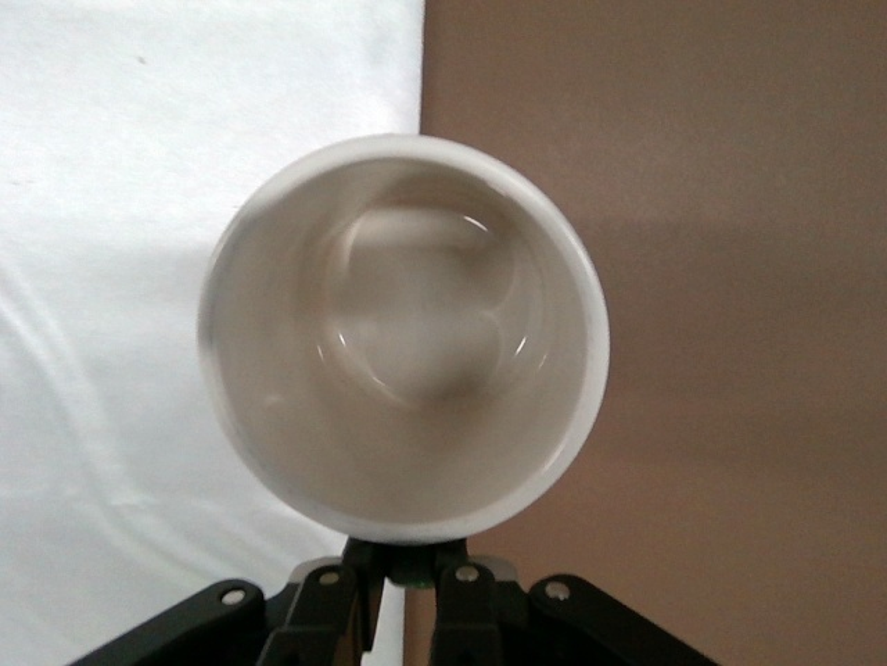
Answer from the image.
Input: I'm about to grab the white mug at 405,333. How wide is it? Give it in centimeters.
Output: 9.9 centimeters
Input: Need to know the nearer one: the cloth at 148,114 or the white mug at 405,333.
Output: The white mug
